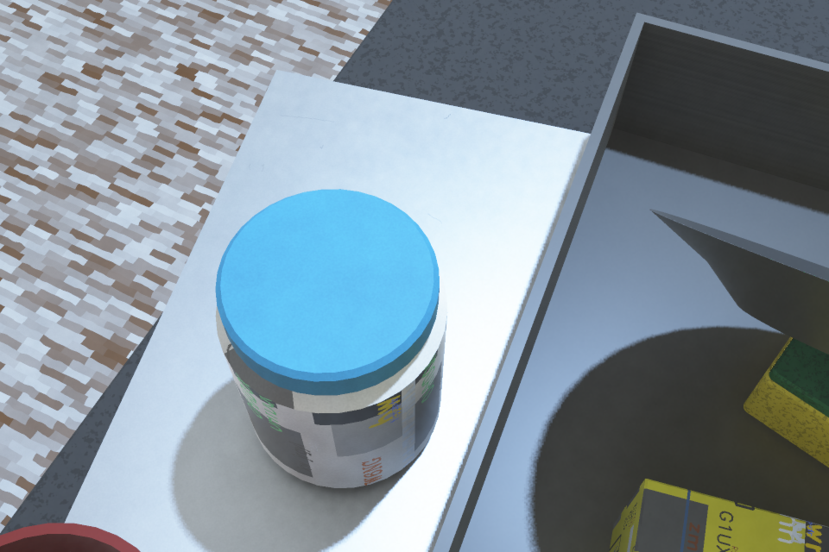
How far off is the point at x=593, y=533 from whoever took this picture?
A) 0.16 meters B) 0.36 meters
B) 0.36 meters
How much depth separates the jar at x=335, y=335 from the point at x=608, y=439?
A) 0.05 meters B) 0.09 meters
B) 0.09 meters
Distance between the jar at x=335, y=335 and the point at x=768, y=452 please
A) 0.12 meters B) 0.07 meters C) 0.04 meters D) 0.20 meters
D) 0.20 meters
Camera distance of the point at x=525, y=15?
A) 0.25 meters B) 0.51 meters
B) 0.51 meters
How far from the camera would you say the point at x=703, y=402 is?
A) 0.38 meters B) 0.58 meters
A) 0.38 meters
